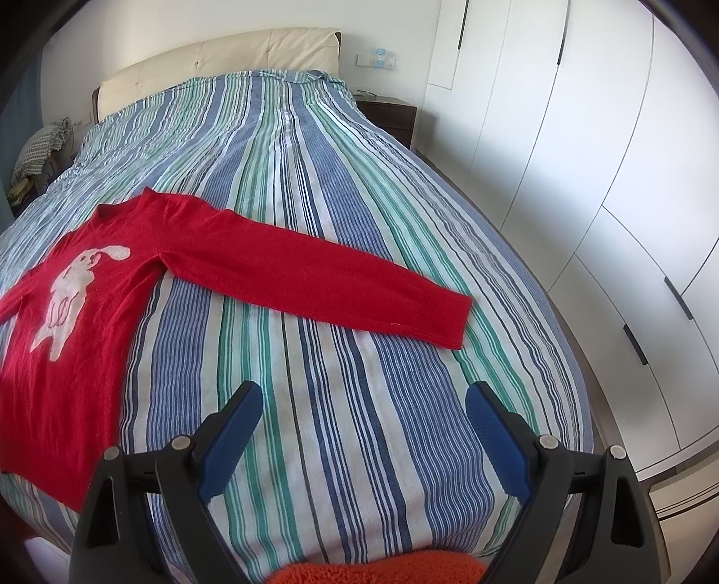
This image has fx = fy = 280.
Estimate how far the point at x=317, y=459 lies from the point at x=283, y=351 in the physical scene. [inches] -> My estimate is 3.5 in.
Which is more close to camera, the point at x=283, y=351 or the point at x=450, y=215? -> The point at x=283, y=351 is nearer the lens.
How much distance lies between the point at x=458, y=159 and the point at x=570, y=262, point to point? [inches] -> I get 34.1 in.
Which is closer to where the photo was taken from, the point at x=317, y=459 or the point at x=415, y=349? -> I'd say the point at x=317, y=459.
